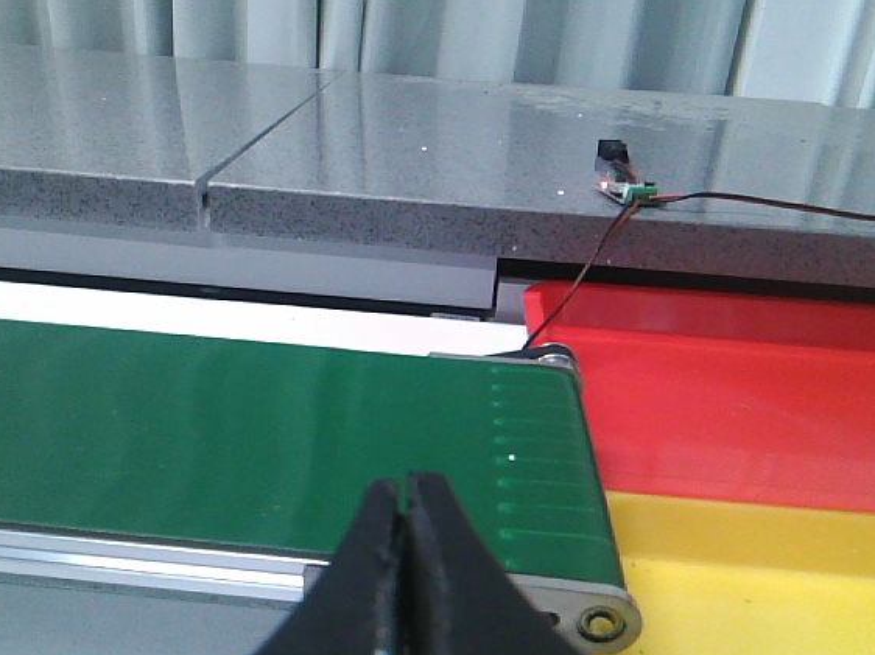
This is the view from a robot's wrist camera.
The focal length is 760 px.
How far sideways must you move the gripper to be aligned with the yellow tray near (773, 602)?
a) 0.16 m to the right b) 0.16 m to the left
a)
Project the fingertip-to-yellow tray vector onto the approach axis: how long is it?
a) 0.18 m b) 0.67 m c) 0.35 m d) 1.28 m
a)
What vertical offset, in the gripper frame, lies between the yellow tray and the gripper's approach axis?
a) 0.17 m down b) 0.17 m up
a)
